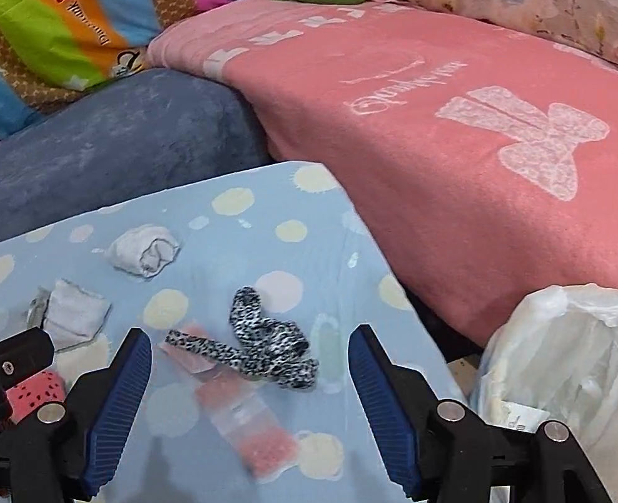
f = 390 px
Could you figure out which of the spot at column 379, row 118 and the spot at column 109, row 156 is farther away? Answer in JSON.
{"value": "spot at column 109, row 156"}
Could you figure out which of the spot at column 470, row 314 and the spot at column 54, row 4 is farther away? Answer in JSON.
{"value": "spot at column 54, row 4"}
Could you figure out which of the spot at column 470, row 356 and the spot at column 319, row 287 is farther away? Answer in JSON.
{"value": "spot at column 470, row 356"}
The spot at column 239, row 324 — depth, in cm? Roughly is fine. Answer in JSON.
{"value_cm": 31}
what's the real distance the spot at column 54, row 4 to the spot at column 109, row 156
Answer in cm. Roughly is fine. Answer in JSON.
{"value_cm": 45}
